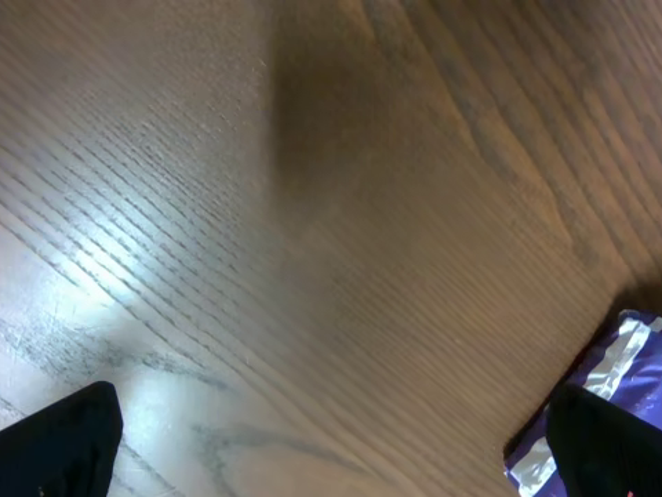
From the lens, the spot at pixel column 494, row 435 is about 29 centimetres away.
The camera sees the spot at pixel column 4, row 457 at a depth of 6 centimetres.
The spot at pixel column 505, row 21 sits 22 centimetres from the camera.
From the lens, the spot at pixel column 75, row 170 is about 20 centimetres away.
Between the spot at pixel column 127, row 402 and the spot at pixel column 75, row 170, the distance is 12 centimetres.
